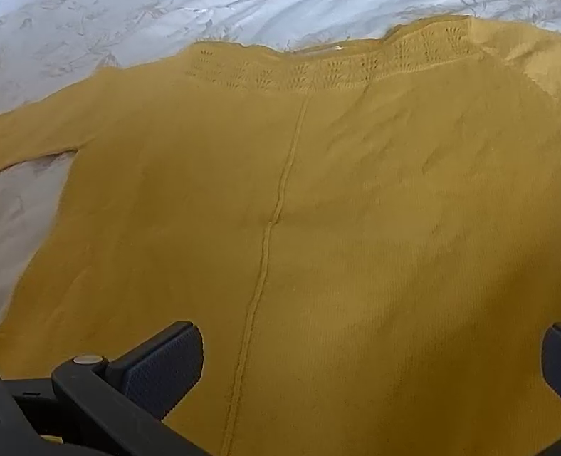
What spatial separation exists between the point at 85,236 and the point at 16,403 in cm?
34.4

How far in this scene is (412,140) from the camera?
0.377 meters

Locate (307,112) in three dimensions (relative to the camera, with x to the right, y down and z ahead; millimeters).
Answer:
(21, -96, 439)

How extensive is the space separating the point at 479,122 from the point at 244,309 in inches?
8.59

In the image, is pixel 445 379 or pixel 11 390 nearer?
pixel 11 390

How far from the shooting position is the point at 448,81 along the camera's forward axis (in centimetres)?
41.9

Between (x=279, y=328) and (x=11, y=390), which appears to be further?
(x=279, y=328)

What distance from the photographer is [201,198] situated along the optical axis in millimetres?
395

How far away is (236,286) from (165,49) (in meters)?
0.396

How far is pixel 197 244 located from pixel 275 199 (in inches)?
2.49

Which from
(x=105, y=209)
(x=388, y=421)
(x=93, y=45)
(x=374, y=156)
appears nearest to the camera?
(x=388, y=421)

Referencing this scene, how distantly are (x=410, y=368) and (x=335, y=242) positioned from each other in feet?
0.328

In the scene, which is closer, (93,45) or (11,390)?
(11,390)

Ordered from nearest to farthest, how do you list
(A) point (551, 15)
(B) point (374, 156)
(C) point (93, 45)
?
(B) point (374, 156) → (A) point (551, 15) → (C) point (93, 45)

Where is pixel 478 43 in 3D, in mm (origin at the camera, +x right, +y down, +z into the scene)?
(183, -176, 456)

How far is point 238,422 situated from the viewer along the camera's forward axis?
0.873ft

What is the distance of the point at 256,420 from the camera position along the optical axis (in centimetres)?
26.4

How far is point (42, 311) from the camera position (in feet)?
1.189

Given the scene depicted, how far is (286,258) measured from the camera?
1.084 ft

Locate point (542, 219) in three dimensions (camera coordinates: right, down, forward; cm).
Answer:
(15.9, -0.5, 29.7)

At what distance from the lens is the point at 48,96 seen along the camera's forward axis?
2.017 ft

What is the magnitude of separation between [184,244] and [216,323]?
7.5 cm

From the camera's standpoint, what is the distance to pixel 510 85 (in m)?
0.394
